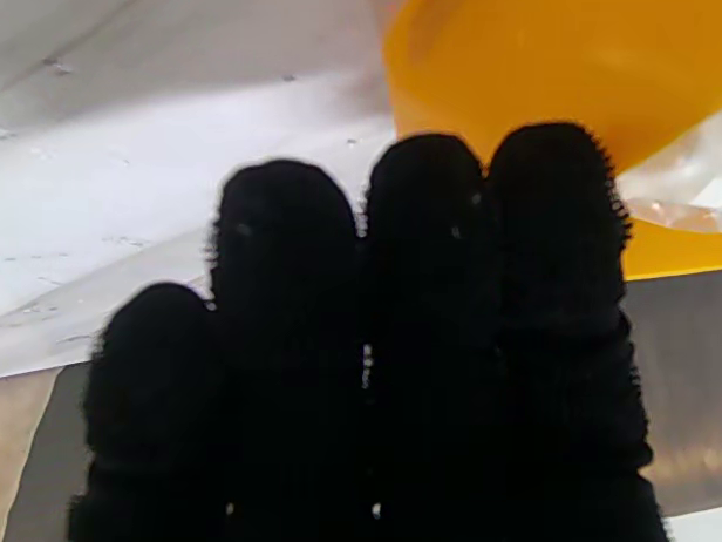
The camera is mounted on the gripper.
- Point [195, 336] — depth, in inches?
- About 3.6 in.
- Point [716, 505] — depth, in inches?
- About 15.9 in.
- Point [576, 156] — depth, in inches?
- About 3.5 in.
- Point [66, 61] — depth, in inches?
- About 5.6 in.
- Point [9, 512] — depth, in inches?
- About 16.8 in.
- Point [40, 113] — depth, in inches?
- About 6.3 in.
